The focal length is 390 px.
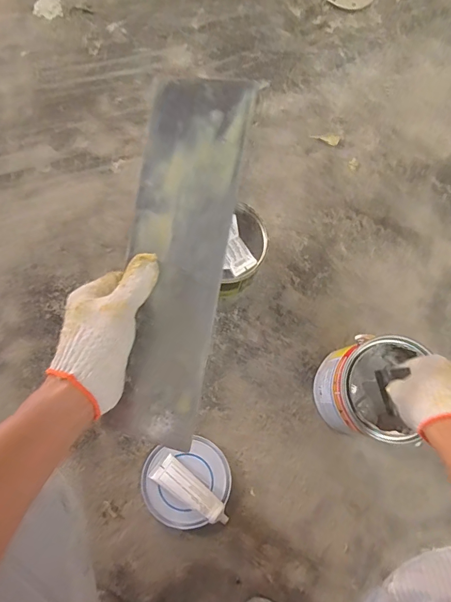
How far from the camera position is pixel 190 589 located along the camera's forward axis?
60.8 cm

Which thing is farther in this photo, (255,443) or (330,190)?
(330,190)

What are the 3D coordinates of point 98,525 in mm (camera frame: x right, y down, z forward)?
(-216, 384, 627)

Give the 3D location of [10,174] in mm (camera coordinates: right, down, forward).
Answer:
(-428, -246, 789)

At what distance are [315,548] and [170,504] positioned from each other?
0.859 ft

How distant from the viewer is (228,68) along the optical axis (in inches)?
34.27

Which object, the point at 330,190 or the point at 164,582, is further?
the point at 330,190

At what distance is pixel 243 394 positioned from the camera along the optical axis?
0.70m

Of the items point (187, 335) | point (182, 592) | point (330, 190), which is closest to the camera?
point (187, 335)

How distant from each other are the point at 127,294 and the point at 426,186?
28.70 inches

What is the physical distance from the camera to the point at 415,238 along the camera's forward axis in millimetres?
793

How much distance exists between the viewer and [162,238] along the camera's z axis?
14.69 inches

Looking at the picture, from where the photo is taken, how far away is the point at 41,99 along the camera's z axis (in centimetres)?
84.4

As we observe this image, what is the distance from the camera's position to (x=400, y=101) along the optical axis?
2.865 ft

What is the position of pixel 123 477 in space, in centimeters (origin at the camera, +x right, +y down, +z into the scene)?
(-17.9, 31.0, 65.1)

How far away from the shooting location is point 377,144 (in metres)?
0.84

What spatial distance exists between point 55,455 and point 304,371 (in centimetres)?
49.6

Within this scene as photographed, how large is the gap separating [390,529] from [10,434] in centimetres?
66.3

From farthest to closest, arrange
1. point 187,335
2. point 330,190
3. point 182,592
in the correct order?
point 330,190
point 182,592
point 187,335

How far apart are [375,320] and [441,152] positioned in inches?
15.61

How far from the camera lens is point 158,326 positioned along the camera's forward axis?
37.3 centimetres

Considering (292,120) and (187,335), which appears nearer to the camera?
(187,335)

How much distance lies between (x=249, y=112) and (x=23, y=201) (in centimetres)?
59.8
